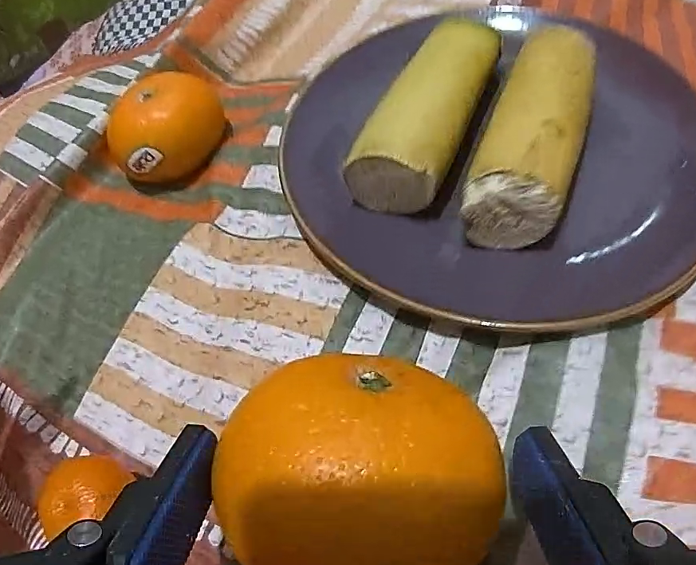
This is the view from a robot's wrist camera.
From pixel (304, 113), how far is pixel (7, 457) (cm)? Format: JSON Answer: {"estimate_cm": 19.6}
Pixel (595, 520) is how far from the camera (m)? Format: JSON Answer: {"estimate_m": 0.070}
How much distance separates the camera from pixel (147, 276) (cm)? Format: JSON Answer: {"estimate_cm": 19.8}
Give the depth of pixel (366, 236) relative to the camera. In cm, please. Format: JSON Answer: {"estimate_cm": 17.9}
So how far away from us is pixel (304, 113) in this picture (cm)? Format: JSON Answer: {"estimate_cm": 21.6}
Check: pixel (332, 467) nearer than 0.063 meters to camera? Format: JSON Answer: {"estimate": false}
